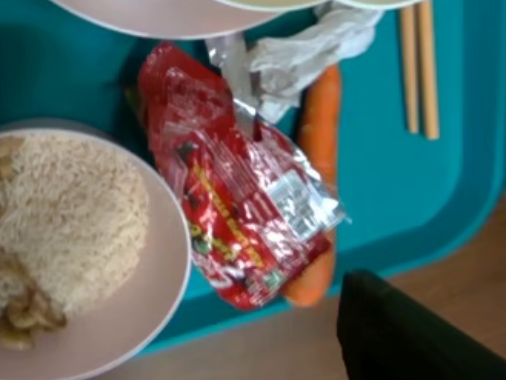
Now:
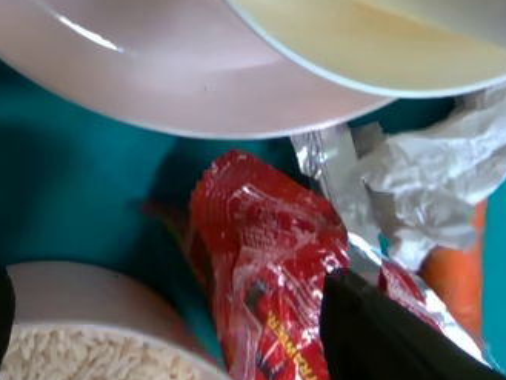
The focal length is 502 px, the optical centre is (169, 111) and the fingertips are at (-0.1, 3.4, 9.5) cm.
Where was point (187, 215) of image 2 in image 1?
[138, 89]
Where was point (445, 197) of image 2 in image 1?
[285, 74]
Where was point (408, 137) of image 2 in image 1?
[270, 39]
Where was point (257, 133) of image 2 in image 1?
[183, 35]
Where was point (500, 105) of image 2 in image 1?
[328, 23]
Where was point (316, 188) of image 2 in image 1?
[221, 74]
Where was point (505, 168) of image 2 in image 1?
[328, 60]
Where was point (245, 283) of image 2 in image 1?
[177, 139]
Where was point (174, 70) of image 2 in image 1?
out of view
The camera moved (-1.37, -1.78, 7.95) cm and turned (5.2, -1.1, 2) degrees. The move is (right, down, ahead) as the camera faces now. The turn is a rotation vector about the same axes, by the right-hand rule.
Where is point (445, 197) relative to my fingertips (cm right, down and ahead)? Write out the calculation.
Match in image 1: (285, 74)
Lens distortion: small
With the camera's turn undone = (285, 74) rotated by (-5.2, 1.1, -2) degrees = (294, 115)
Shift in x = 294 - 445 = -151 px
Pixels from centre = 294 - 169 = 125 px
Depth = (focal length · move right - pixels from centre · move ahead) / shift = (502 · (-1.37) - 125 · 7.95) / (-151) = (-687.74 - 993.75) / (-151) = -1681.49 / (-151) = 11.1 cm
Right of the camera = (x - centre x) · depth / focal length = (445 - 169) · 11.1 / 502 = 6.1 cm
Down from the camera = (y - centre y) · depth / focal length = (197 - 111) · 11.1 / 502 = 1.9 cm
Offset = (right, down, depth) - fingertips = (6.1, 1.9, 11.1) - (-0.1, 3.4, 9.5) = (6.2, -1.5, 1.6) cm
Would closing now pinch that exact spot? no
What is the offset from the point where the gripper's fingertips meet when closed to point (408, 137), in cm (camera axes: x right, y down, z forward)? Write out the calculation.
Match in image 1: (270, 39)
Lens distortion: small
With the camera's turn undone = (270, 39) rotated by (-5.2, 1.1, -2) degrees = (277, 81)
Shift in x = 277 - 408 = -131 px
Pixels from centre = 277 - 169 = 108 px
Depth = (focal length · move right - pixels from centre · move ahead) / shift = (502 · (-1.37) - 108 · 7.95) / (-131) = (-687.74 - 858.6) / (-131) = -1546.34 / (-131) = 11.8 cm
Right of the camera = (x - centre x) · depth / focal length = (408 - 169) · 11.8 / 502 = 5.6 cm
Down from the camera = (y - centre y) · depth / focal length = (137 - 111) · 11.8 / 502 = 0.6 cm
Offset = (right, down, depth) - fingertips = (5.6, 0.6, 11.8) - (-0.1, 3.4, 9.5) = (5.7, -2.8, 2.3) cm
Would closing now pinch that exact spot? no
